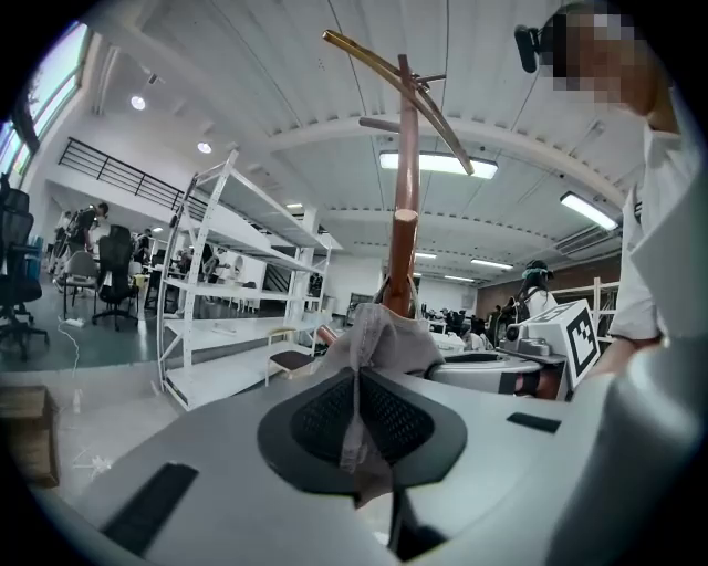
nearer item, the surface at 491,249 vs the surface at 433,360	the surface at 433,360
distance camera to the surface at 277,362	5 feet
nearer of the surface at 379,215 and the surface at 249,347	the surface at 249,347
camera range to the surface at 305,314	10 feet
straight-line distance the surface at 379,215 to the surface at 433,360	11 feet
